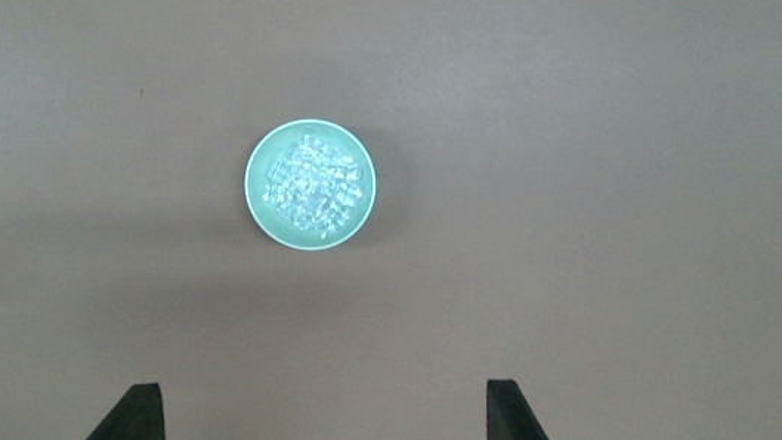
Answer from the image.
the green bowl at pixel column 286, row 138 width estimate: 0.135m
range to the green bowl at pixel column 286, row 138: 0.613m
